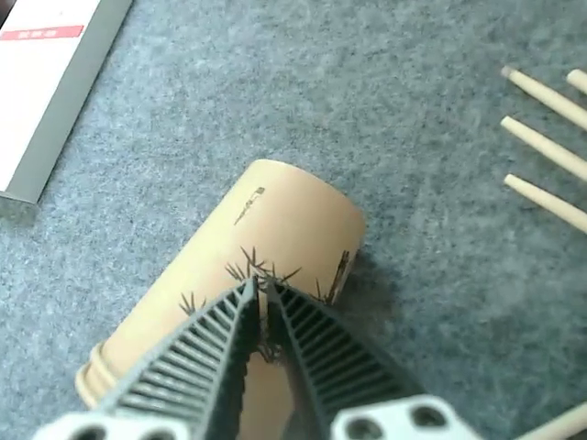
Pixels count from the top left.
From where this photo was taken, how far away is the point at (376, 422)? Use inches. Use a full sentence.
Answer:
The distance from the camera to the point at (376, 422) is 2.8 in.
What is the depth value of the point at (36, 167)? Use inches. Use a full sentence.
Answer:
Relative to the camera, the point at (36, 167) sits at a depth of 10.3 in.
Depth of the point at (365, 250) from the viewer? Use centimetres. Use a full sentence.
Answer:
The distance between the lens and the point at (365, 250) is 17.5 cm.
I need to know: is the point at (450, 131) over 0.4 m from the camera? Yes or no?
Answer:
no
